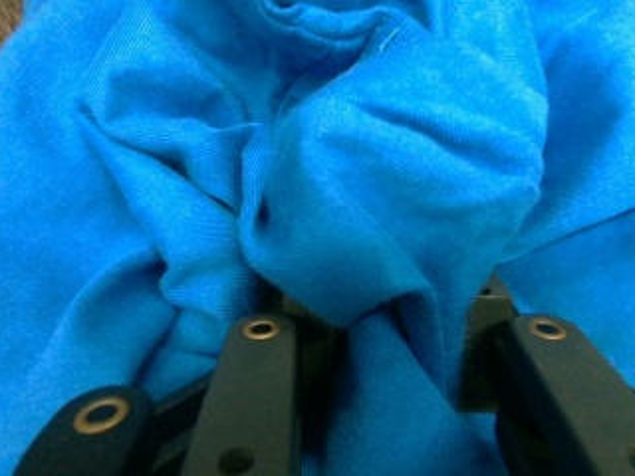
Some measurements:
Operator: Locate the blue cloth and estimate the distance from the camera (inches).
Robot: column 391, row 179, 2.8 inches
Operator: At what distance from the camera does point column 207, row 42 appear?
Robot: Approximately 3.8 inches.
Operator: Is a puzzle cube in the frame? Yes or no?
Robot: No.
